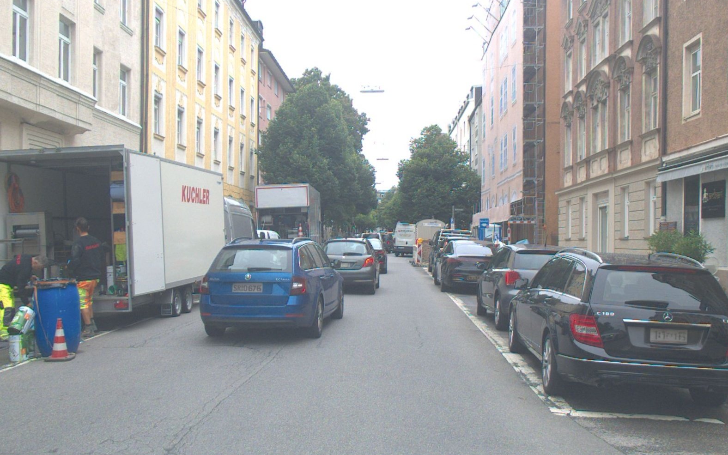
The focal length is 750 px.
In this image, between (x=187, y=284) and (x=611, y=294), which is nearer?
(x=611, y=294)

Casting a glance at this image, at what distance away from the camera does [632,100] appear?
26.9 m

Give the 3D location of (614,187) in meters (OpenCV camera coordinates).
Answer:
(9.64, -1.45, 28.96)

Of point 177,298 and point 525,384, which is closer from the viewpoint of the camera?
point 525,384

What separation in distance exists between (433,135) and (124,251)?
5852 cm

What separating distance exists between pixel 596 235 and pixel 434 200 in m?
35.1

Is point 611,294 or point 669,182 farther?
point 669,182

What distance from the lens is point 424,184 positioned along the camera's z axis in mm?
67053

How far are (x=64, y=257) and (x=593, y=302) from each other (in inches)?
393

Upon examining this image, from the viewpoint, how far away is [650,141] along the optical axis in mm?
25069

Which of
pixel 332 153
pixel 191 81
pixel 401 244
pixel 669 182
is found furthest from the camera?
pixel 401 244

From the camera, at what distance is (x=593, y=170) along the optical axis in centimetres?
3180

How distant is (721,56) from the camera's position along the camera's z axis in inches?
777

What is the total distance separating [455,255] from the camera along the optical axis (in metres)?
21.7

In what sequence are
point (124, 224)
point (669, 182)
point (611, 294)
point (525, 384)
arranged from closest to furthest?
point (611, 294) < point (525, 384) < point (124, 224) < point (669, 182)

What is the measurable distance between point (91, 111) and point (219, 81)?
71.0 ft

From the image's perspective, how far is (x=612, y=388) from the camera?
685 cm

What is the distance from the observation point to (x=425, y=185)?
66.9 metres

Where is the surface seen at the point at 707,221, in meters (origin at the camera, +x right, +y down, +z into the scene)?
(9.35, -0.14, 20.53)

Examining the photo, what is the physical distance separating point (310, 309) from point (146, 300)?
4.40 m

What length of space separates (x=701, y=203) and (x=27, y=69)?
19042mm

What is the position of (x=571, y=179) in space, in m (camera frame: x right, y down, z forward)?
(9.92, -2.18, 35.91)

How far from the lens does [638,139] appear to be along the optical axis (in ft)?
86.5
